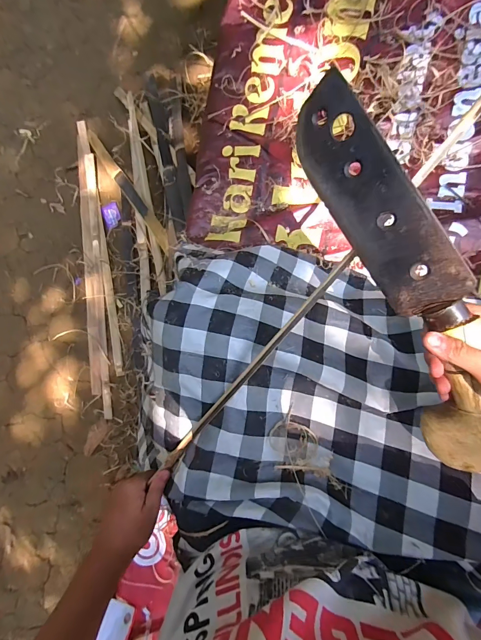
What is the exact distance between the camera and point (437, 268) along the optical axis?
0.272 metres

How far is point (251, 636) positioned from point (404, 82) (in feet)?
2.496

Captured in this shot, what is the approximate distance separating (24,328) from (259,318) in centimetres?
109.3

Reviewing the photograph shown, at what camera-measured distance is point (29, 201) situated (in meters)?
1.139

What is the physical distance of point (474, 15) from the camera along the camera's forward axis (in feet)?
1.799

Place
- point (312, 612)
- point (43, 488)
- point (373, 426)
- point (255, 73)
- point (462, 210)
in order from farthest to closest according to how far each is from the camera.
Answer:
1. point (43, 488)
2. point (255, 73)
3. point (462, 210)
4. point (373, 426)
5. point (312, 612)

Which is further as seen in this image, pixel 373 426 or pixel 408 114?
pixel 408 114

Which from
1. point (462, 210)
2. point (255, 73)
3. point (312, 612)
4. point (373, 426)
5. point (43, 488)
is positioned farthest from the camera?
point (43, 488)

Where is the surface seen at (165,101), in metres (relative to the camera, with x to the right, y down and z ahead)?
(-0.237, -0.688, 1.019)

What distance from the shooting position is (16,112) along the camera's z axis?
1.168 m

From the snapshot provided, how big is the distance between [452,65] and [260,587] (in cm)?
80.1

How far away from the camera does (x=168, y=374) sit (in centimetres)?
41.0

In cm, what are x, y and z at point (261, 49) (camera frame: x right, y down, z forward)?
(3.9, -51.1, 61.1)

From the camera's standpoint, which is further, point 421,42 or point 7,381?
point 7,381

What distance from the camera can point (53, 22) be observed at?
3.809 ft

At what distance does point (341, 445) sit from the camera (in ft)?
1.295

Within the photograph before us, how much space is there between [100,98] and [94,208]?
15.65 inches

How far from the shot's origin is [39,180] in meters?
1.140

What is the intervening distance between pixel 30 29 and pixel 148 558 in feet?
5.567

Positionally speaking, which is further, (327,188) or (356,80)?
(356,80)

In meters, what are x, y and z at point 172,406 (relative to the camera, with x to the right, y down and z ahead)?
(-0.087, 0.111, 0.414)

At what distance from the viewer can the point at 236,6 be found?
0.617m

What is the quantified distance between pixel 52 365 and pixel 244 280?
0.973 meters
